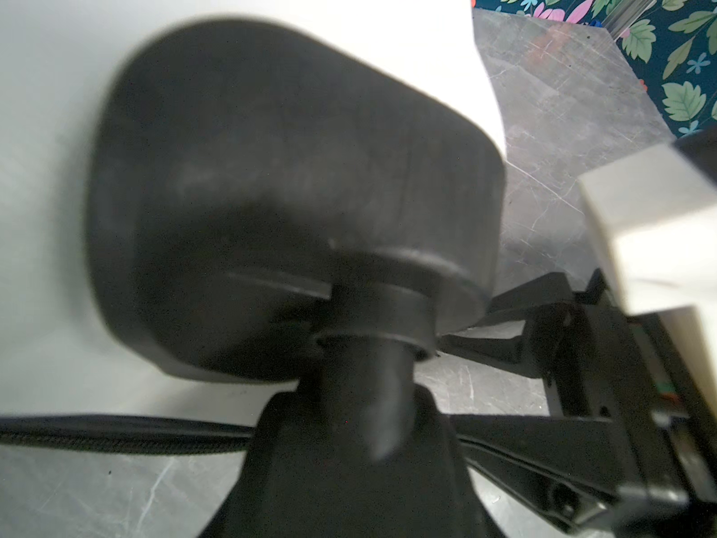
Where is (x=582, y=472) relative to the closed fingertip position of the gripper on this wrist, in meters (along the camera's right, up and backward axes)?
(0.075, -0.009, -0.004)

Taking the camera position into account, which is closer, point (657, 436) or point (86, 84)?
point (86, 84)

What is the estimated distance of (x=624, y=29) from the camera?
617 mm

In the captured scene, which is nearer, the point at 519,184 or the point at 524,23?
the point at 519,184

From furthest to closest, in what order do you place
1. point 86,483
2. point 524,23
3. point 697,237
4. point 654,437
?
point 524,23 → point 86,483 → point 654,437 → point 697,237

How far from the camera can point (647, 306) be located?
0.078m

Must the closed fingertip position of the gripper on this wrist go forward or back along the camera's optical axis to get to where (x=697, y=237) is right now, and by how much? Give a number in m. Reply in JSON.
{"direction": "back", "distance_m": 0.029}

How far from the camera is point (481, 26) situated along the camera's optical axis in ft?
1.566

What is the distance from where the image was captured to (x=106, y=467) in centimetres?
18.4

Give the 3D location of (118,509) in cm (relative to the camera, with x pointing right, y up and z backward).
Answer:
(-14.6, -13.7, -17.9)

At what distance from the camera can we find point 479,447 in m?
0.119

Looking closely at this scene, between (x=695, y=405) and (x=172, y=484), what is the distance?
263mm

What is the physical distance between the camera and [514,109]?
1.396ft

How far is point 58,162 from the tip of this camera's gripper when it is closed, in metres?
0.093

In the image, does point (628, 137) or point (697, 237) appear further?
point (628, 137)

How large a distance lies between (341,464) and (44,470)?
0.239m

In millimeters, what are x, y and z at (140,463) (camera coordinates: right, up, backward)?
(-139, -117, -189)

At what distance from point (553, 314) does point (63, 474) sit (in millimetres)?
291

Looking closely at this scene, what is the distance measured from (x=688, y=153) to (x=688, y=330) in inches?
1.74

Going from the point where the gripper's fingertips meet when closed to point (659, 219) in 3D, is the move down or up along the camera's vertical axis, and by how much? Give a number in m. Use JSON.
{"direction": "up", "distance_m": 0.062}

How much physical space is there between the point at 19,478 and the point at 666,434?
1.038 feet

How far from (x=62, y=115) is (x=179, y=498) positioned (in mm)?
226

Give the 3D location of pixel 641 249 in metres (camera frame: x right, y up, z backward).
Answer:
(0.065, 0.004, -0.070)

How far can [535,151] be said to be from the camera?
0.407 metres

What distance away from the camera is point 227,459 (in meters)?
0.202

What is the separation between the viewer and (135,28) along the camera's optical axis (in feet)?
0.149

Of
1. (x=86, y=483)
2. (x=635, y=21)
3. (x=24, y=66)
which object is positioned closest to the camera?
(x=24, y=66)
